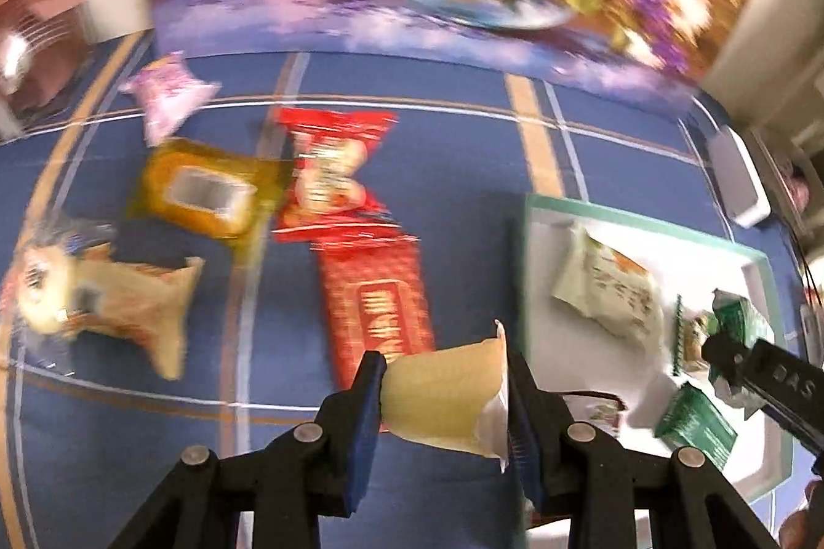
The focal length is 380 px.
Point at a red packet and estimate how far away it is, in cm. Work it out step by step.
Position in the image: (371, 277)
Edges: (328, 315), (425, 297)
Span in pixels = √((425 - 328)² + (315 - 297)²) = 99 px
Physical span ≈ 5.6 cm
Depth = focal length · physical span / span in pixels = 380 · 5.6 / 99 = 21.5 cm
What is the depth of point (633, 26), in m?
0.28
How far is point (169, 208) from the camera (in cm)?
17.9
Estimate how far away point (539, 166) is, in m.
0.29
